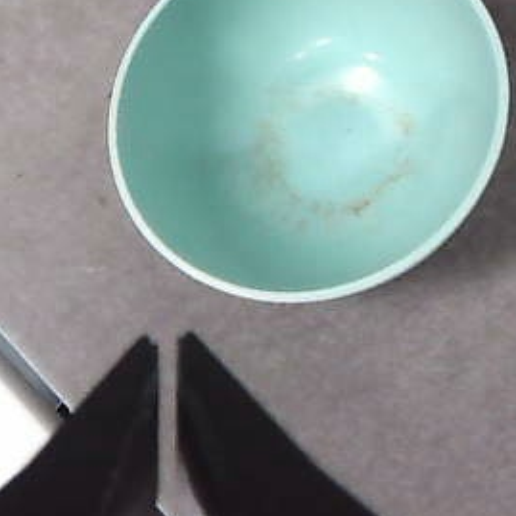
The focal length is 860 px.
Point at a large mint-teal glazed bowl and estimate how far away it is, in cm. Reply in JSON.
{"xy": [311, 100], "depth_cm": 31.2}
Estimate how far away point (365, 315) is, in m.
0.286
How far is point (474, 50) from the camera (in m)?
0.258
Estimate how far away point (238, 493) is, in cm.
8.0
